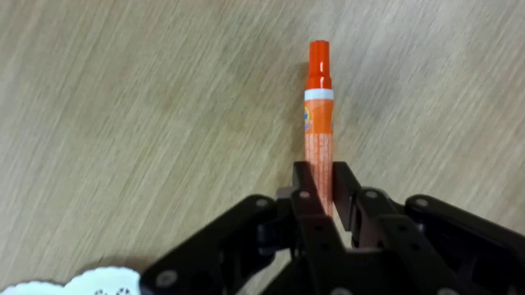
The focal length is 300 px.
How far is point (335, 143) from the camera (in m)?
0.19
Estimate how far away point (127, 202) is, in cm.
20.2
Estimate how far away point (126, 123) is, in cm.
19.8
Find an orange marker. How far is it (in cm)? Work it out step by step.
Location: (320, 92)
Opposite edges: (304, 127), (332, 128)
Size in the image = √((332 − 304)² + (128 − 127)²) = 28 px
Actual size ≈ 1.5 cm
Distance from the camera = focal length × actual size ÷ size in the image = 300 × 1.5 ÷ 28 = 16.1 cm
